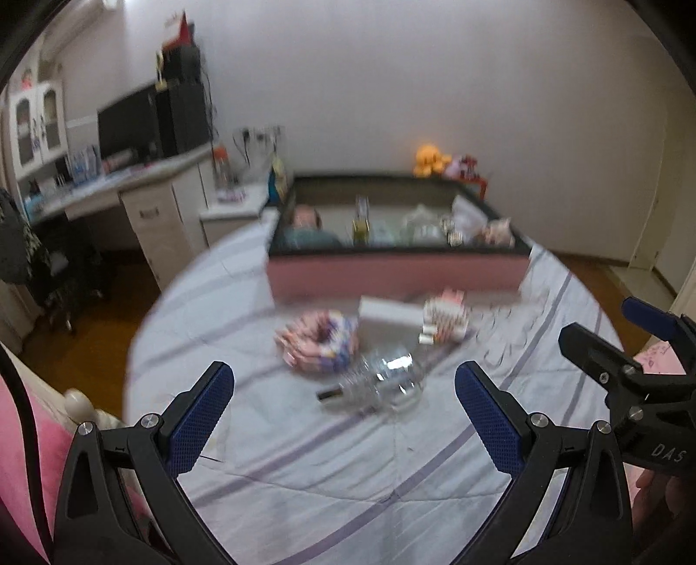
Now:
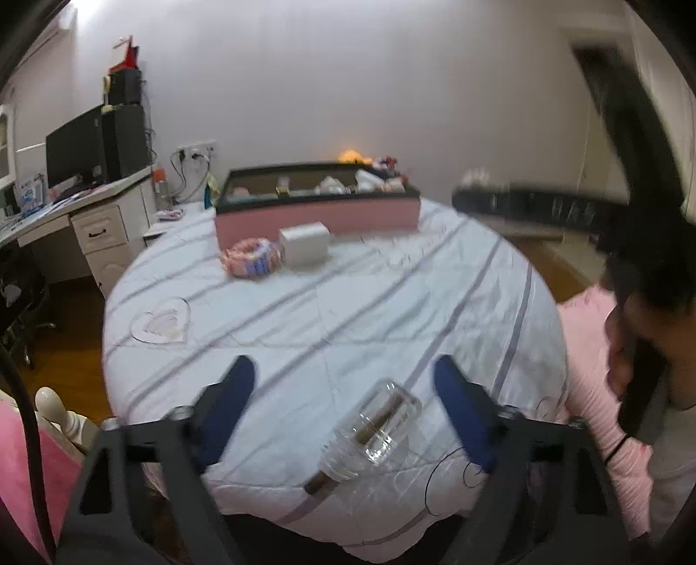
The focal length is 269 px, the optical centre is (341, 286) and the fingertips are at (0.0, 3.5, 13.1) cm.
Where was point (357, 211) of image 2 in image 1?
[453, 267]
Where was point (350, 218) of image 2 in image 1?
[443, 275]
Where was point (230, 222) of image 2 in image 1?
[291, 271]
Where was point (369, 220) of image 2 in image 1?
[466, 279]
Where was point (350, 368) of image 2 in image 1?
[417, 533]
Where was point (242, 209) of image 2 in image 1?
[308, 255]
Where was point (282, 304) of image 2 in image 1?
[350, 430]
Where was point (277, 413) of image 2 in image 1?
out of view
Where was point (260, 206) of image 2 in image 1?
[332, 253]
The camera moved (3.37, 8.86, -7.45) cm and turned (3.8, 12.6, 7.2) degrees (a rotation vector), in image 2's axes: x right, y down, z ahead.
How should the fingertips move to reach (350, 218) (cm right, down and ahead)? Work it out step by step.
Match in image 1: (443, 275)
Lens distortion: small
With the camera's turn undone = (443, 275) rotated by (-3.8, -12.6, -7.2) degrees = (379, 285)
Disparity in y = 285 - 218 = 67 px
Pixels from centre = 285 - 286 = -1 px
Depth = (focal length * move down - pixels from centre * move ahead) / disparity = (269 * 8.86 - (-1) * (-7.45)) / 67 = (2383.34 - 7.45) / 67 = 2375.89 / 67 = 35.5 cm
Right of the camera ~ 1.2 cm
Down from the camera ~ -9.1 cm
From the fingertips = (right, down, depth) - fingertips = (1.2, -9.1, 35.5) - (0.0, 3.5, 13.1) = (1.2, -12.6, 22.4) cm
Between the fingers? no
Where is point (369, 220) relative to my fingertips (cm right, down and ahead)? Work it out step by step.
Match in image 1: (466, 279)
Lens distortion: small
With the camera's turn undone = (466, 279) rotated by (-3.8, -12.6, -7.2) degrees = (399, 286)
Disparity in y = 286 - 220 = 66 px
Pixels from centre = 286 - 286 = 0 px
Depth = (focal length * move down - pixels from centre * move ahead) / disparity = (269 * 8.86 - 0 * (-7.45)) / 66 = (2383.34 - 0) / 66 = 2383.34 / 66 = 36.1 cm
Right of the camera ~ 3.9 cm
Down from the camera ~ -9.0 cm
From the fingertips = (right, down, depth) - fingertips = (3.9, -9.0, 36.1) - (0.0, 3.5, 13.1) = (3.9, -12.5, 23.0) cm
Between the fingers? no
